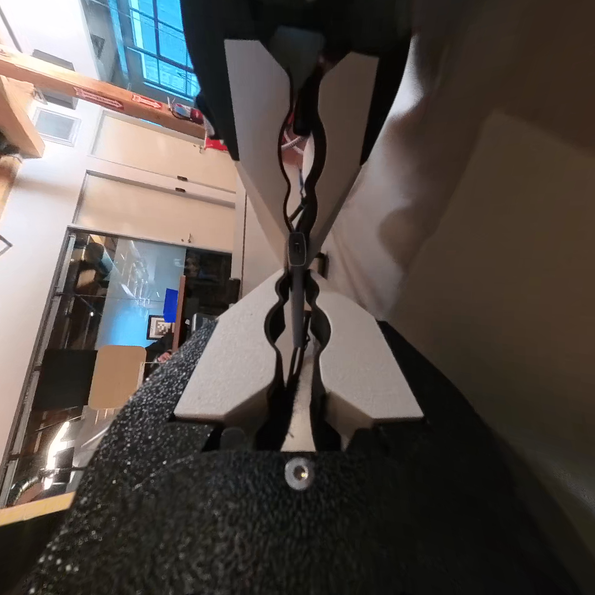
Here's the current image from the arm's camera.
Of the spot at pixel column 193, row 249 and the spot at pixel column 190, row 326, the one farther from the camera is the spot at pixel column 193, row 249.
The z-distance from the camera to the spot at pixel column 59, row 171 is 12 feet.
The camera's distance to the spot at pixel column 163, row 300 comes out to 12 feet.
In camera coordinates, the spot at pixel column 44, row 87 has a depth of 9 feet.
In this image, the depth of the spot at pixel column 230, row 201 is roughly 15 feet.
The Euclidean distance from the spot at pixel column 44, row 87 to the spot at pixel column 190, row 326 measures 11 feet.
